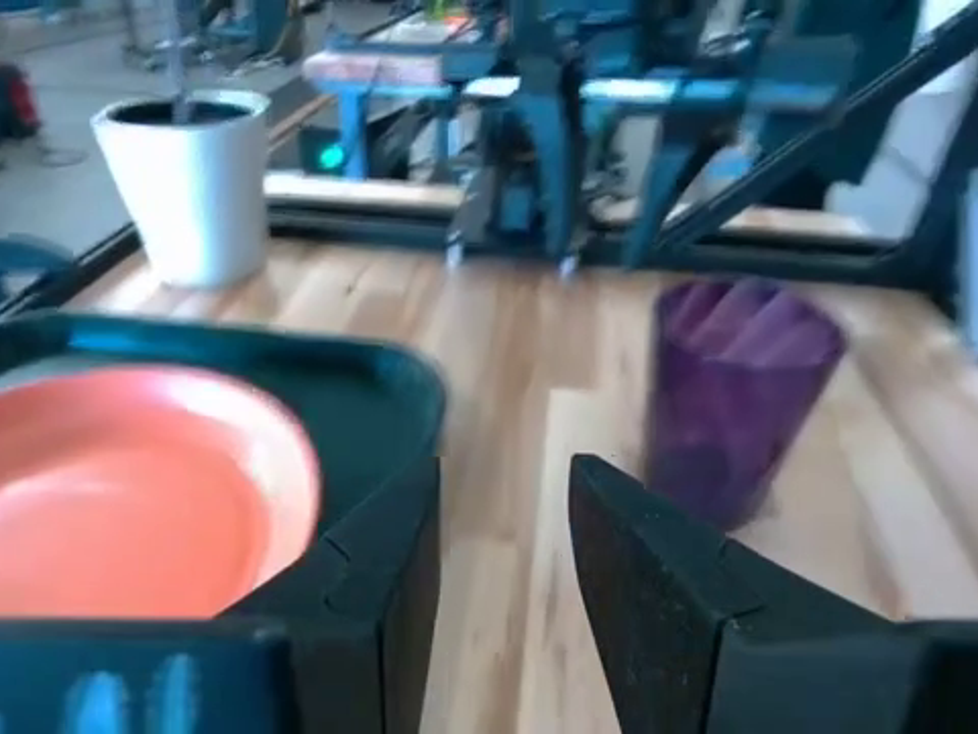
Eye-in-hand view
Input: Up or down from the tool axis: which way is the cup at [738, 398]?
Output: down
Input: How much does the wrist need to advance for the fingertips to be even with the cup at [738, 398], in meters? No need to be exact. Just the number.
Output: 0.18
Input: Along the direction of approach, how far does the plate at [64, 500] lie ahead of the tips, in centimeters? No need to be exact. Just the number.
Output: 22
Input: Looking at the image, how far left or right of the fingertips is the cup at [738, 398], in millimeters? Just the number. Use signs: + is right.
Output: 117
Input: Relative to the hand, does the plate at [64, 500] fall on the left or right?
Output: left
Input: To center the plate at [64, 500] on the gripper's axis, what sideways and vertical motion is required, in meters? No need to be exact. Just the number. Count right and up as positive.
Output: -0.22, -0.13
